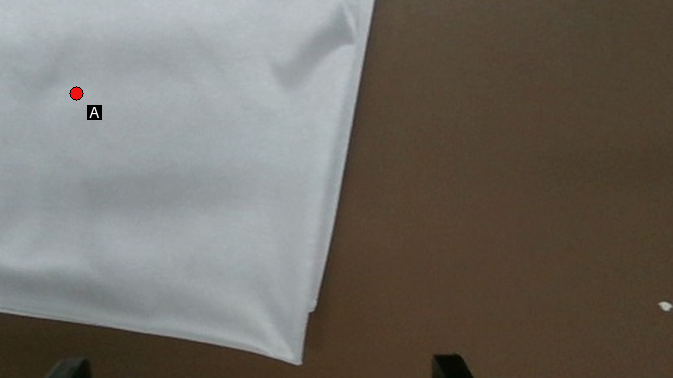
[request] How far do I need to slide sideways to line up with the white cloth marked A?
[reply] left: 155 millimeters
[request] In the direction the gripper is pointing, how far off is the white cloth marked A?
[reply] 275 millimeters
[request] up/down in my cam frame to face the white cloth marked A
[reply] up
